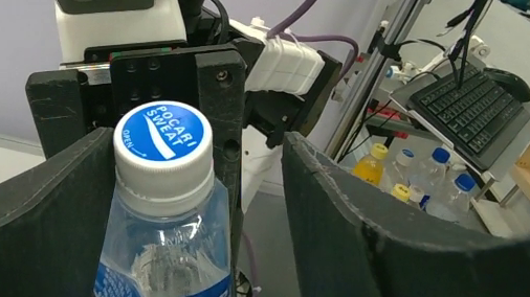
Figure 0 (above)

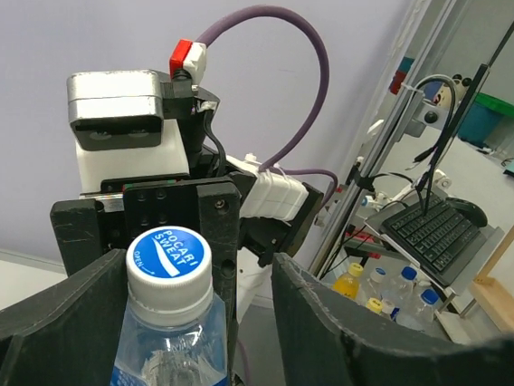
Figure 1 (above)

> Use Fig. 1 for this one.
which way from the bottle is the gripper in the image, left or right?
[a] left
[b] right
[b]
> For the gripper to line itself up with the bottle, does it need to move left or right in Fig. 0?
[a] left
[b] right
[a]
